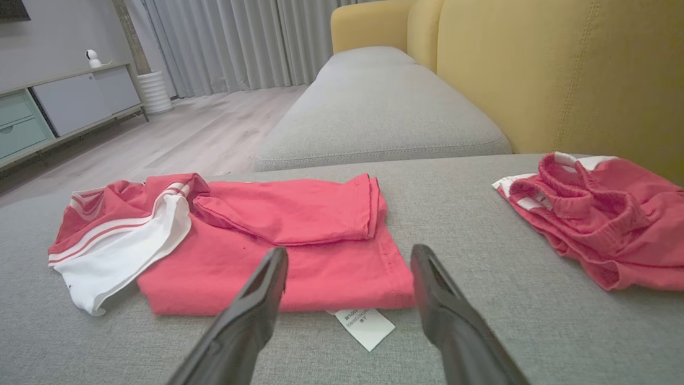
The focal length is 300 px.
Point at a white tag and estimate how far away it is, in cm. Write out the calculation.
Pixel: (365, 323)
Edges: (352, 309), (382, 339)
Span in pixels = sqrt((382 - 352)^2 + (339 - 309)^2) = 42 px
Physical span: about 2.8 cm
Distance from the camera = focal length * physical span / span in pixels = 300 * 2.8 / 42 = 20.0 cm
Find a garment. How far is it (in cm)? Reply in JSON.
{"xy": [175, 232], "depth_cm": 26.8}
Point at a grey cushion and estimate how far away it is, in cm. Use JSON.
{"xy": [626, 356], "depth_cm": 17.3}
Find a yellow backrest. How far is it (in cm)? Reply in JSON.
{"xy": [596, 64], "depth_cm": 44.5}
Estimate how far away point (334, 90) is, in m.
0.956
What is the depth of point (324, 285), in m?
0.222
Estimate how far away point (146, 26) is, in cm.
317.6
